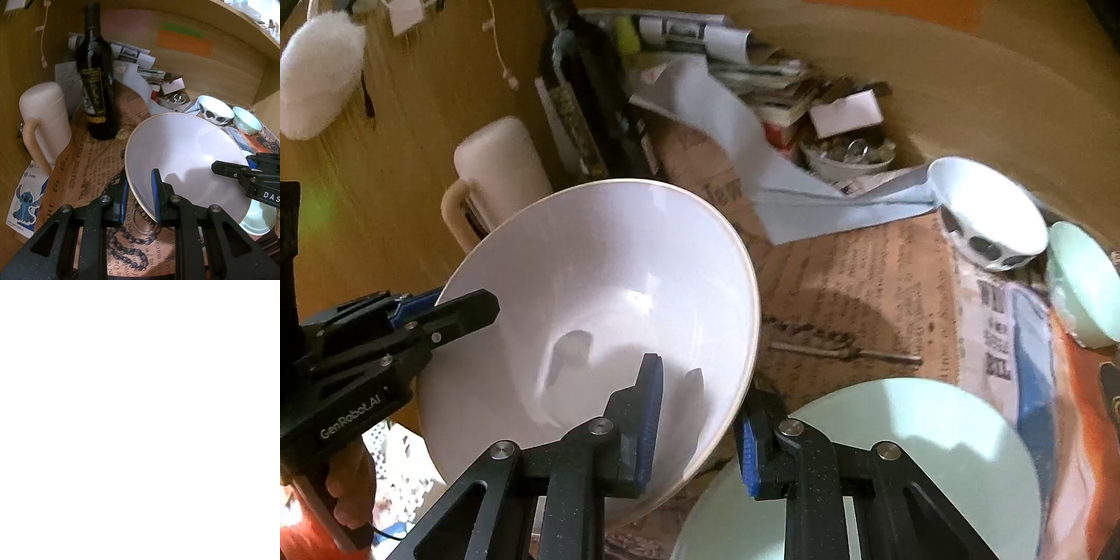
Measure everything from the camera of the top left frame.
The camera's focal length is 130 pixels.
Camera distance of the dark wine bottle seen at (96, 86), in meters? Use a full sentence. The dark wine bottle seen at (96, 86) lies at roughly 0.209 m from the camera.
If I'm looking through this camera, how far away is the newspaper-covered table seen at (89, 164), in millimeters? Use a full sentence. Relative to the camera, the newspaper-covered table seen at (89, 164) sits at a depth of 245 mm.
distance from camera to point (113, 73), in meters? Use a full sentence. In camera coordinates, point (113, 73) has a depth of 0.227 m.
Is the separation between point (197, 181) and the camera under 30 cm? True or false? true
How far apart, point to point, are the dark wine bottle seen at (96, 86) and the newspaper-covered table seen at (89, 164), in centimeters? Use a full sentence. The Euclidean distance from the dark wine bottle seen at (96, 86) to the newspaper-covered table seen at (89, 164) measures 14.7 cm.
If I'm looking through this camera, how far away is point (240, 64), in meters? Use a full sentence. Point (240, 64) has a depth from the camera of 0.354 m.
